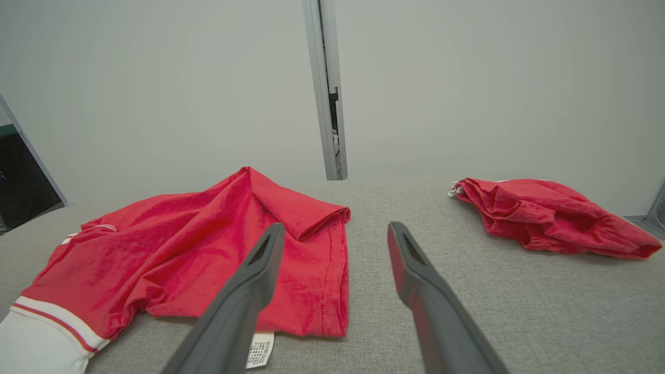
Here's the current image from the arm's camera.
<question>Could you work out the distance between point column 607, row 152 and point column 43, row 62 (cm)? Digits only.</question>
<answer>159.8</answer>
<question>Could you work out the distance between point column 264, row 325 and point column 141, row 186 (cm)? Digits only.</question>
<answer>87.9</answer>
<question>Could you work out the distance between point column 453, row 122 and point column 486, row 75 (cm)? Digits only.</question>
<answer>13.2</answer>
<question>Can you tell me which is farther away, point column 453, row 122 or point column 141, row 186?</question>
<answer>point column 141, row 186</answer>
<question>Estimate how far from the lens point column 50, row 278 is. (in cm) Digits only.</question>
<answer>25.8</answer>
